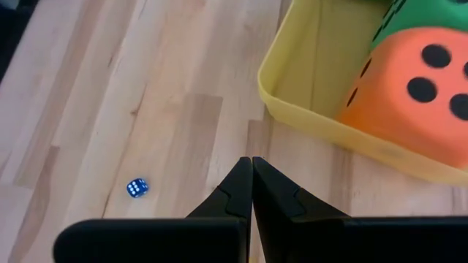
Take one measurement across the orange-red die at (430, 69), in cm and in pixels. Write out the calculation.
True span ≈ 8.2 cm
Edges: (401, 145), (446, 28)
Apparent span = √((446 - 401)² + (145 - 28)²) = 125 px
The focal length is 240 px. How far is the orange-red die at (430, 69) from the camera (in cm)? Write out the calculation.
Depth = focal length · true span / apparent span = 240 · 8.2 / 125 = 15.7 cm
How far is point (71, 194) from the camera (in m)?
0.24
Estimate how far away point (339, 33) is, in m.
0.25
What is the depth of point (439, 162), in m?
0.15
